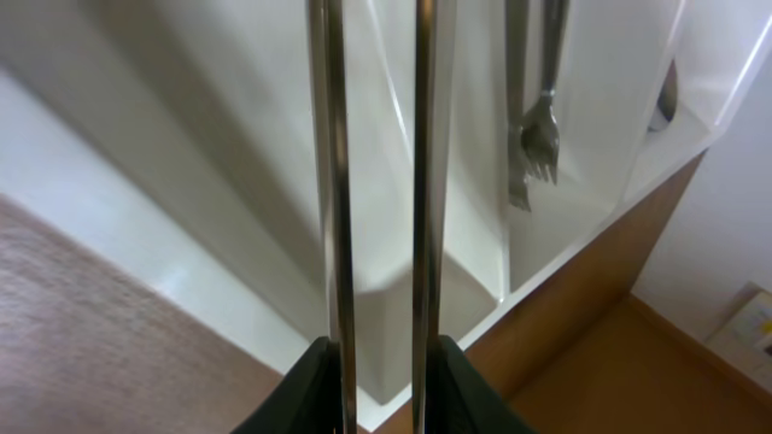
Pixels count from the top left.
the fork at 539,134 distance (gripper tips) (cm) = 17.9
